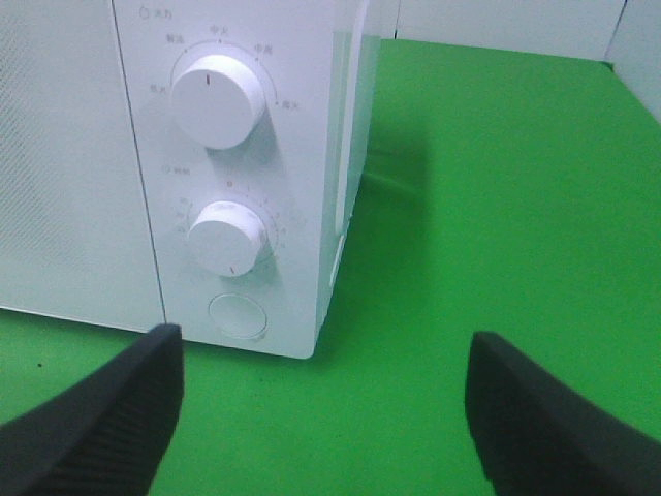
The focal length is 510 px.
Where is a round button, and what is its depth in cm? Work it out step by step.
Position in the image: (239, 315)
Opposite edges: (211, 316), (265, 316)
Size in the image = 265 - 211 = 54 px
Actual size ~ 3.3 cm
Distance from the camera = focal length * actual size / size in the image = 510 * 3.3 / 54 = 31.2 cm
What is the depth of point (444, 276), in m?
0.412
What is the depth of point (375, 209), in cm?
48.2
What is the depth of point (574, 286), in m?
0.412
